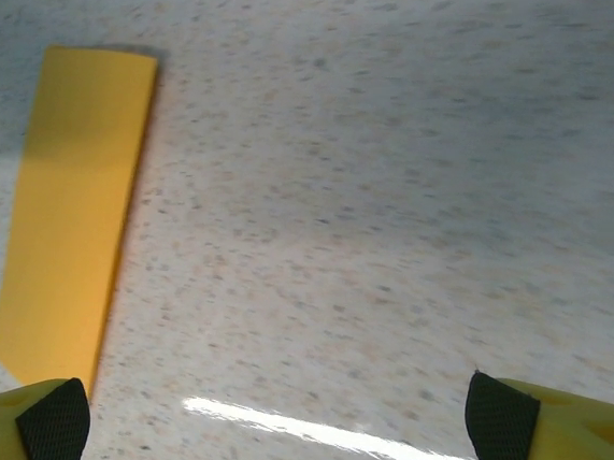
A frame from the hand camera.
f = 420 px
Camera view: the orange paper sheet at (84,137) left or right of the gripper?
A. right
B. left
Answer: B. left
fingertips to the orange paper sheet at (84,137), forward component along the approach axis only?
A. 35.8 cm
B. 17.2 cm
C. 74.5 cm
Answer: B. 17.2 cm
